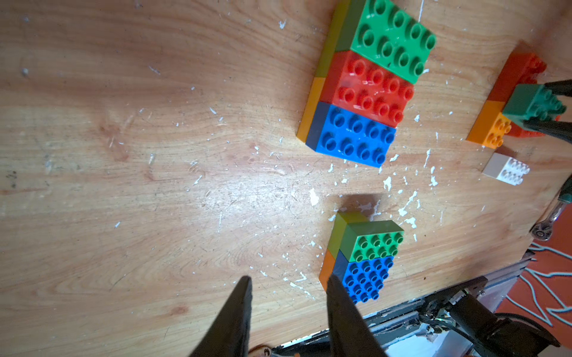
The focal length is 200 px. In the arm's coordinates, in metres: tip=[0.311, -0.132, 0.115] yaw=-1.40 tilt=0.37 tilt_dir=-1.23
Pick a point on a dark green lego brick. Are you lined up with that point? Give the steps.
Dark green lego brick: at (382, 34)
Spot straight below the gripper: (249, 190)
Error right in the image ≈ 0.085 m
Error up in the image ≈ 0.110 m
Image right, in the arm's axes = (cos(yaw), sin(yaw)) = (cos(-1.40), sin(-1.40)) = (0.170, -0.985)
Image up, in the arm's axes = (-sin(yaw), cos(yaw)) = (0.985, 0.170)
Move = error right · image right + error up · image up = 0.085 · (0.170, -0.985) + 0.110 · (0.985, 0.170) = (0.123, -0.065) m
Target = tip + move = (0.311, -0.132) + (0.123, -0.065) = (0.434, -0.197) m
Distance to move = √(0.123² + (-0.065)²) = 0.139 m
Lined up (within 0.02 m)? 0.139 ≥ 0.02, so no
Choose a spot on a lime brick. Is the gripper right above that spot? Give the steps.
Lime brick: at (372, 239)
Spot straight below the gripper: (249, 190)
Error right in the image ≈ 0.113 m
Error up in the image ≈ -0.055 m
Image right, in the arm's axes = (cos(yaw), sin(yaw)) = (cos(-1.40), sin(-1.40)) = (0.170, -0.985)
Image up, in the arm's axes = (-sin(yaw), cos(yaw)) = (0.985, 0.170)
Move = error right · image right + error up · image up = 0.113 · (0.170, -0.985) + (-0.055) · (0.985, 0.170) = (-0.035, -0.121) m
Target = tip + move = (0.311, -0.132) + (-0.035, -0.121) = (0.276, -0.253) m
Distance to move = √((-0.035)² + (-0.121)²) = 0.126 m
Lined up (within 0.02 m)? 0.126 ≥ 0.02, so no
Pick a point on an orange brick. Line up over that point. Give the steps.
Orange brick: at (491, 127)
Spot straight below the gripper: (249, 190)
Error right in the image ≈ 0.283 m
Error up in the image ≈ 0.037 m
Image right, in the arm's axes = (cos(yaw), sin(yaw)) = (cos(-1.40), sin(-1.40)) = (0.170, -0.985)
Image up, in the arm's axes = (-sin(yaw), cos(yaw)) = (0.985, 0.170)
Move = error right · image right + error up · image up = 0.283 · (0.170, -0.985) + 0.037 · (0.985, 0.170) = (0.085, -0.272) m
Target = tip + move = (0.311, -0.132) + (0.085, -0.272) = (0.396, -0.404) m
Distance to move = √(0.085² + (-0.272)²) = 0.285 m
Lined up before moving (within 0.02 m)? 0.285 ≥ 0.02, so no
